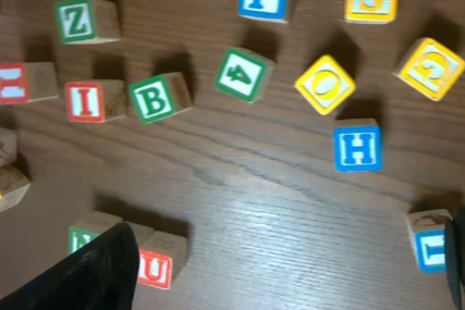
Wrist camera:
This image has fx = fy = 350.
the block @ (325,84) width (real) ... 30mm
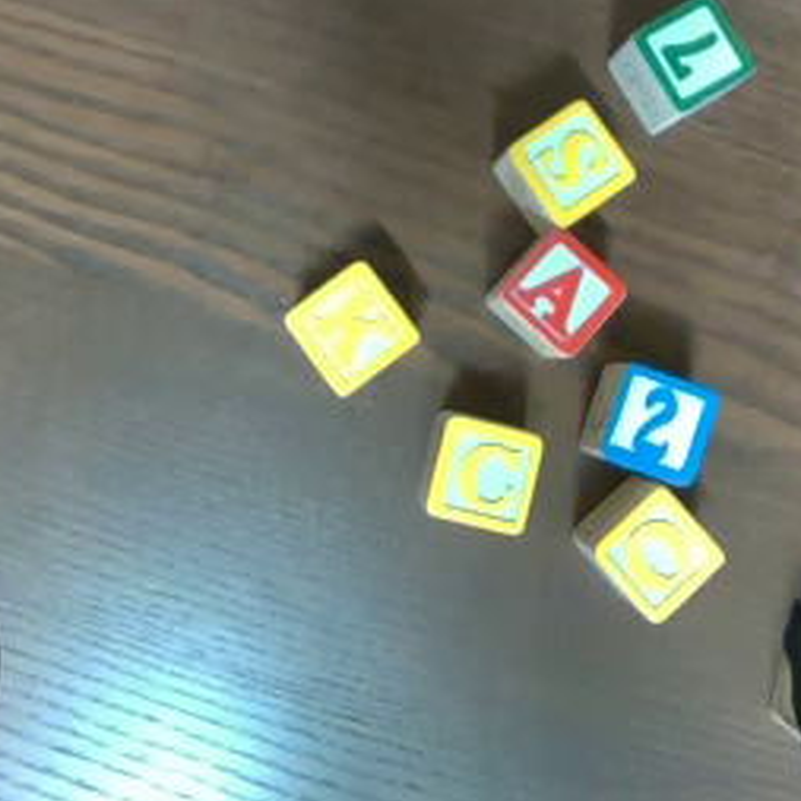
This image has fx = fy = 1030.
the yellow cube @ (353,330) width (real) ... 29mm
